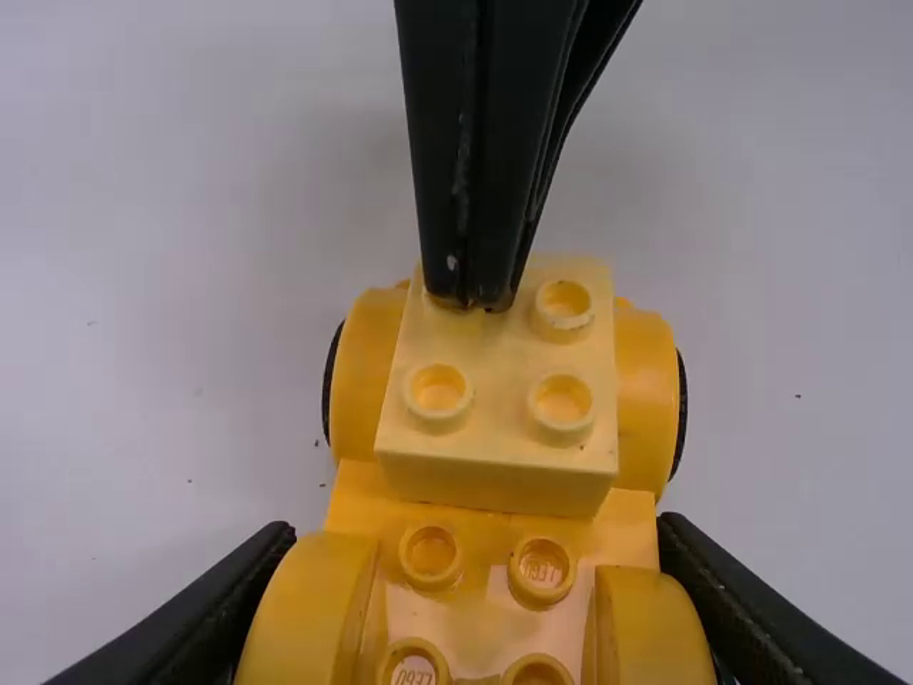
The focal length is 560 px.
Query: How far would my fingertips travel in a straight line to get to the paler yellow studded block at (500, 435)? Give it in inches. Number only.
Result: 1.3
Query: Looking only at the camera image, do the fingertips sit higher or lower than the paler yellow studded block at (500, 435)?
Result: lower
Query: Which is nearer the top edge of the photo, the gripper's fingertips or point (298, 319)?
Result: point (298, 319)
